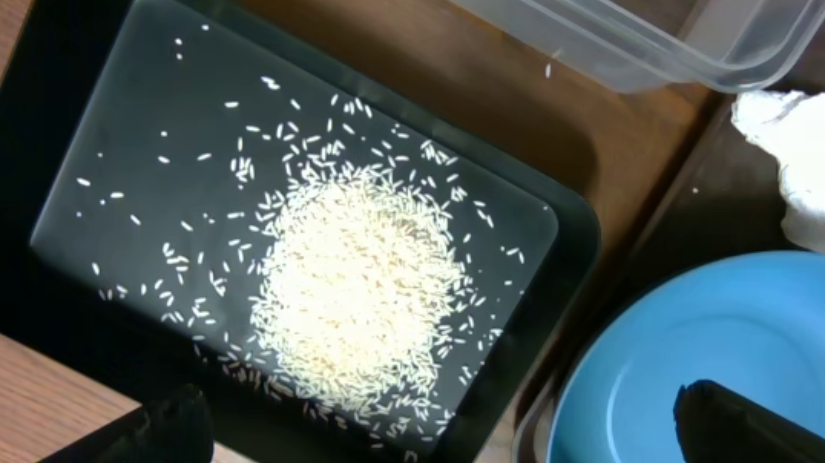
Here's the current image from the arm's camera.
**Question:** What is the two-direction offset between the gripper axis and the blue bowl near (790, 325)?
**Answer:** 18.3 centimeters right; 8.4 centimeters down.

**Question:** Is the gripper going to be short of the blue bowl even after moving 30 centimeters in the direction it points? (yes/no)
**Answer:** No.

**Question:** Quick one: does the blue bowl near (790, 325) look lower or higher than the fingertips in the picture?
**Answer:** Higher.

